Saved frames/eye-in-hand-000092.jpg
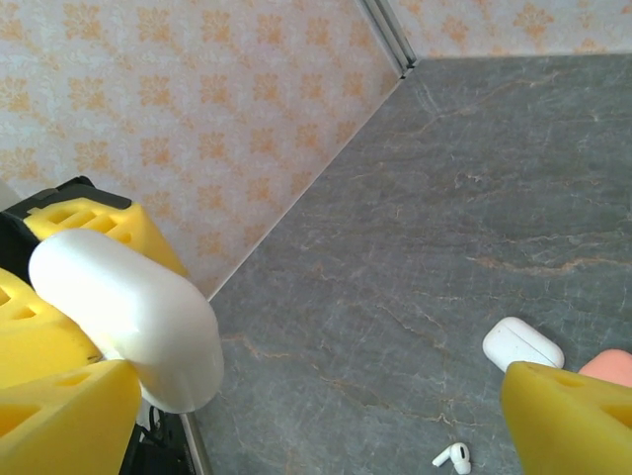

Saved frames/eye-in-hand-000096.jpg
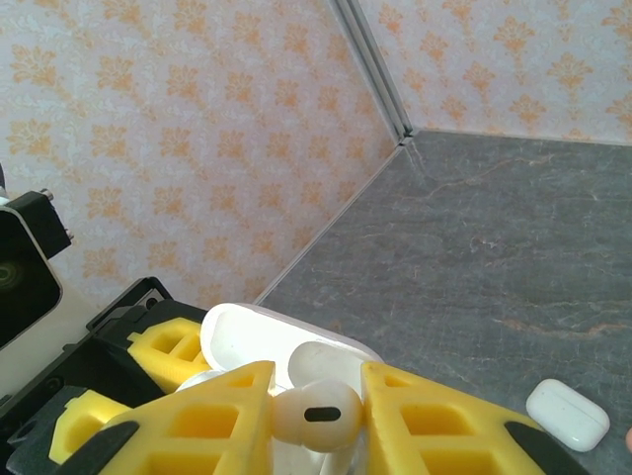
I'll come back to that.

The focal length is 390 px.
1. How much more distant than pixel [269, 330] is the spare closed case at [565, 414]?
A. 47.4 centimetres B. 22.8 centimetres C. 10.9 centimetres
B.
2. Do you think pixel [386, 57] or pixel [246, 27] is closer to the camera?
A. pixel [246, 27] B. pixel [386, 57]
A.
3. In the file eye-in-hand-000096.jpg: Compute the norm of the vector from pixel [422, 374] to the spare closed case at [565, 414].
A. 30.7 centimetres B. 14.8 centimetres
B.
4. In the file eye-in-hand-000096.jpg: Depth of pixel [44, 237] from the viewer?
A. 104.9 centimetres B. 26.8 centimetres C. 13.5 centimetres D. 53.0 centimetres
C.
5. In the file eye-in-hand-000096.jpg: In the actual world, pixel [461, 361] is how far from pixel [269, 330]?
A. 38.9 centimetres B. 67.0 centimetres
A.
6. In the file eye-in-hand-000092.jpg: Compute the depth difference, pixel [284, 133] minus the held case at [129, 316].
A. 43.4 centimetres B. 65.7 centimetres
B.
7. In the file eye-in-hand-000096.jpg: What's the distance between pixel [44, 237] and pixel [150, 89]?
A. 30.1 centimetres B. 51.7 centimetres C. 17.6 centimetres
B.
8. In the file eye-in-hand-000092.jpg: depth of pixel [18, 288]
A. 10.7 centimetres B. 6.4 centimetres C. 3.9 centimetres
A.
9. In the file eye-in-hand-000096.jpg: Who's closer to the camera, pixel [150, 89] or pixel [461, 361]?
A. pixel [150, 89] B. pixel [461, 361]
B.
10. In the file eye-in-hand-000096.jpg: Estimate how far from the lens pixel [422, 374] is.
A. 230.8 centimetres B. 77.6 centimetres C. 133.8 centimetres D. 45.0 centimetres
D.
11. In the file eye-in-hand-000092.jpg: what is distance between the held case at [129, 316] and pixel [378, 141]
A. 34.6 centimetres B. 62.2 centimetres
B.
